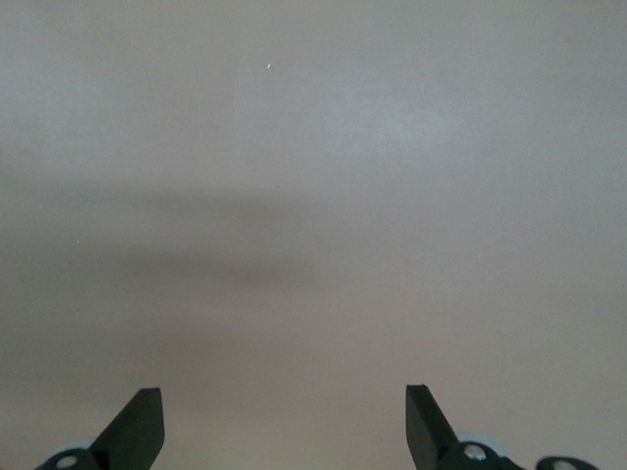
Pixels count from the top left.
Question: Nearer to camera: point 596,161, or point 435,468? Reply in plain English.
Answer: That would be point 435,468.

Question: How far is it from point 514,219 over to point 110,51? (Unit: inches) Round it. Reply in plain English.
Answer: It comes to 23 in.

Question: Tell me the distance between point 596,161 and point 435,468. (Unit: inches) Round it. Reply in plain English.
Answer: Estimated: 23 in.

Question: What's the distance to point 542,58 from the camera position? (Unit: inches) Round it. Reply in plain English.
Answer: Its depth is about 21 in.

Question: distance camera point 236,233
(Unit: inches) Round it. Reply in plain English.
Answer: About 23 in.

